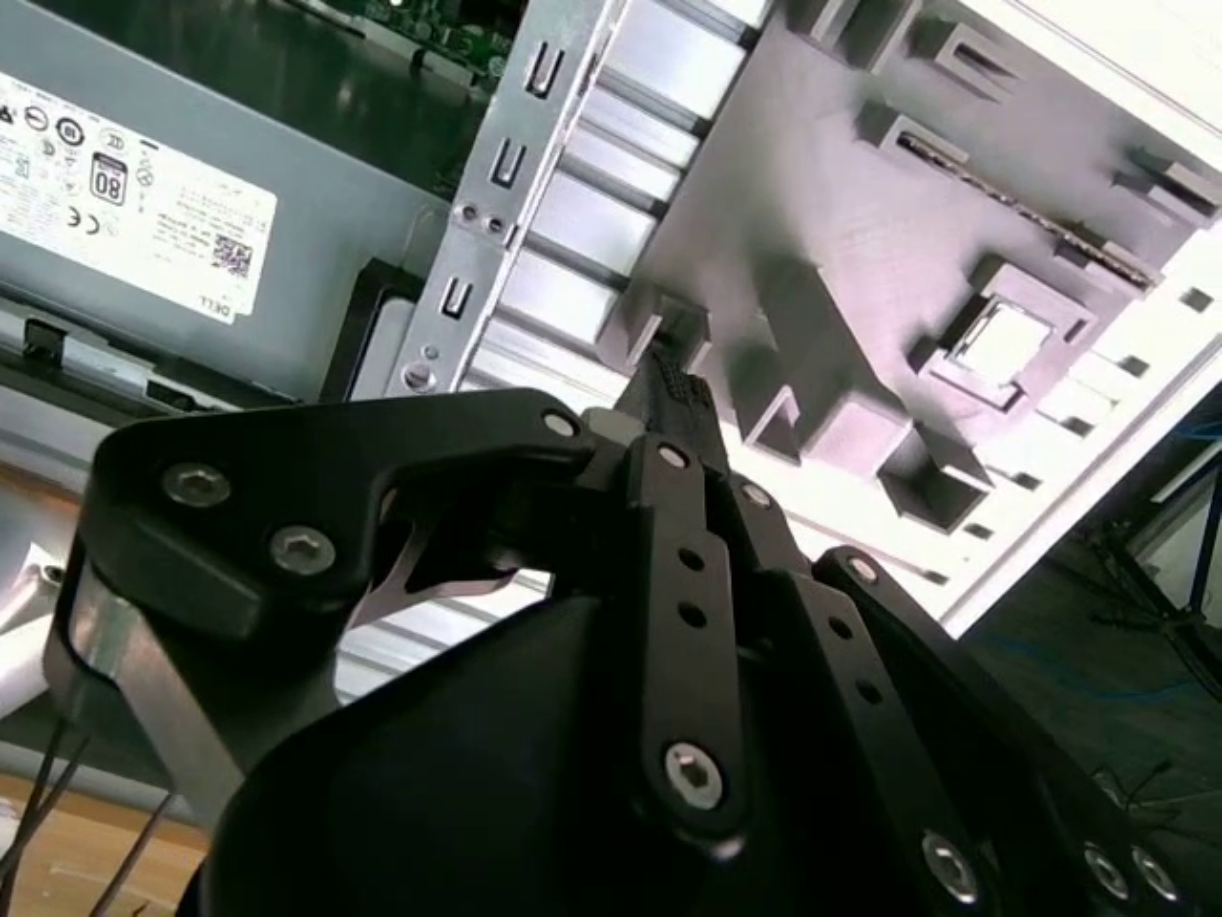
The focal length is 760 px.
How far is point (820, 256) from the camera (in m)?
0.354
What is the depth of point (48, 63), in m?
0.183
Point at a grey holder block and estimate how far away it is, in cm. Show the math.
Location: (944, 482)
Endpoints: (909, 517), (964, 446)
Size in the image = sqrt((964 - 909)^2 + (517 - 446)^2) = 90 px
Real size ≈ 4.8 cm
Depth = focal length * real size / size in the image = 760 * 4.8 / 90 = 40.5 cm
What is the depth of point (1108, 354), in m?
0.382
